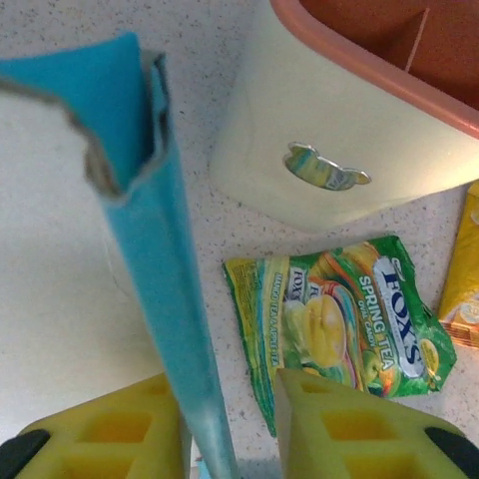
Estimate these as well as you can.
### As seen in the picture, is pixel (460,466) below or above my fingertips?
Pixel (460,466) appears below the fingertips in the picture.

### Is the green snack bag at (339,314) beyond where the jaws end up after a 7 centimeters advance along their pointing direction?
yes

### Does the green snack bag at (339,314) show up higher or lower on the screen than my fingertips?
The green snack bag at (339,314) is higher in the image.

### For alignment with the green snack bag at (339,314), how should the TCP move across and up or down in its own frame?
It's 8.1 centimeters to the right and 10.5 centimeters down.

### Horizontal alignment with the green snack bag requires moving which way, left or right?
Right, no doubt.

